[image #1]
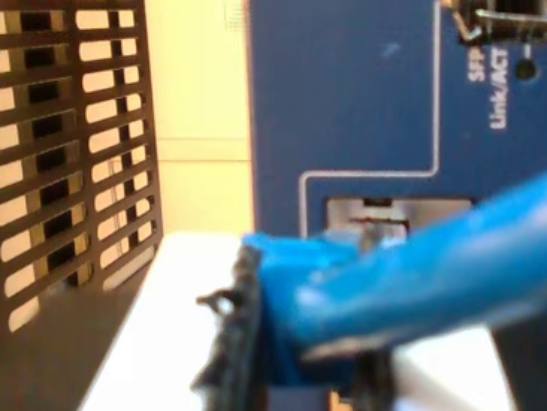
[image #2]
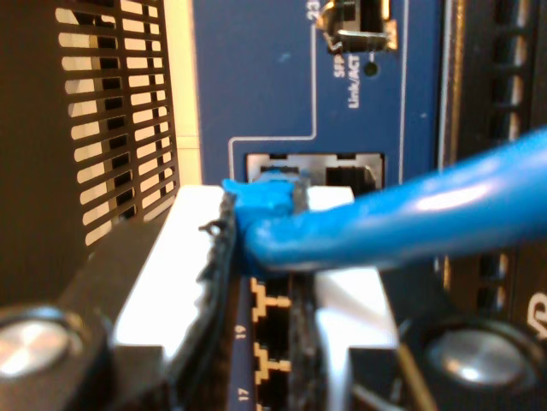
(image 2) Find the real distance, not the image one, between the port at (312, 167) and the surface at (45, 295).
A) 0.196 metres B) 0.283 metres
B
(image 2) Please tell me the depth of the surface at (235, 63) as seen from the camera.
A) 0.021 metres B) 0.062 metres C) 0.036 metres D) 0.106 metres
D
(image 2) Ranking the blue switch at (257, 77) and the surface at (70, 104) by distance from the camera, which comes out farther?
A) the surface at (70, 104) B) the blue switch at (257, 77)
A
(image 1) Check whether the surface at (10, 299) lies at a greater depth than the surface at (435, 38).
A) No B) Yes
B
